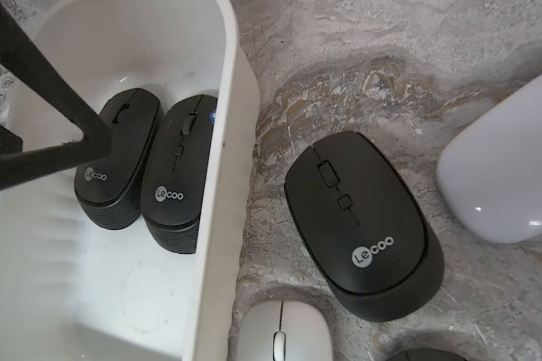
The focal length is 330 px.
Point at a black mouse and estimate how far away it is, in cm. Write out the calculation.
Location: (371, 242)
Edge pixels: (311, 145), (414, 310)
Span in the image = √((414 - 311)² + (310 - 145)²) = 195 px
Real span ≈ 9.8 cm
Distance from the camera = focal length × real span / span in the image = 330 × 9.8 / 195 = 16.6 cm
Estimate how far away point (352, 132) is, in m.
0.184
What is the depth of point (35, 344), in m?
0.233
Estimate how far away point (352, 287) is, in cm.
16.4
